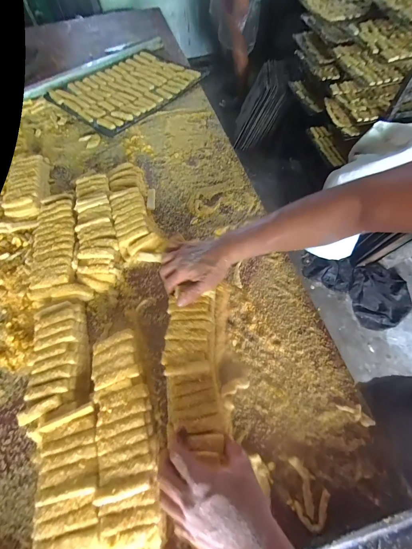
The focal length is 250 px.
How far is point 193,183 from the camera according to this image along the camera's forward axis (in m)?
0.633

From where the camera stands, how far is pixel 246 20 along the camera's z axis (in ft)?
5.158

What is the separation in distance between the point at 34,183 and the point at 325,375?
731 mm

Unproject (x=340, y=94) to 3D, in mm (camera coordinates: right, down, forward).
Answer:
(604, -808, 1124)

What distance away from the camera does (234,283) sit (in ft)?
1.609

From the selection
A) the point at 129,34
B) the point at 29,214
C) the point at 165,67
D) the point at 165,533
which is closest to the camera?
the point at 165,533

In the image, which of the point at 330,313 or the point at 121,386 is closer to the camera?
the point at 121,386

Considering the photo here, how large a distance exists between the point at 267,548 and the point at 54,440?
0.283 metres

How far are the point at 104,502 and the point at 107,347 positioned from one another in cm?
18.8

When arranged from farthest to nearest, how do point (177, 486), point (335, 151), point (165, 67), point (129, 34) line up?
point (335, 151)
point (129, 34)
point (165, 67)
point (177, 486)

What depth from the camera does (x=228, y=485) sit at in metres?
0.269

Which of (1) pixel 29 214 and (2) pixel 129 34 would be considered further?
(2) pixel 129 34

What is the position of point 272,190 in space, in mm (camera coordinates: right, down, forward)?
(435, -555, 1650)

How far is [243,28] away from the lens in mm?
1619

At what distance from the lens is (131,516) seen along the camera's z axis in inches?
11.71

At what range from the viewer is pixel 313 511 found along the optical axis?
0.323m

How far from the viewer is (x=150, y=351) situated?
43.6 centimetres

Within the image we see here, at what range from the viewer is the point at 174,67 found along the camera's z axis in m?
0.885

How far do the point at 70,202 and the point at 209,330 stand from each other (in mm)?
421

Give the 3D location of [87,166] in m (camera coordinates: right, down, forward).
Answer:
(-0.320, -0.291, 0.678)

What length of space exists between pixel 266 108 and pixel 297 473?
72.83 inches

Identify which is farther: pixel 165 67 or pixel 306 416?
pixel 165 67

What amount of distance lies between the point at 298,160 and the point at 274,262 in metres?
1.455
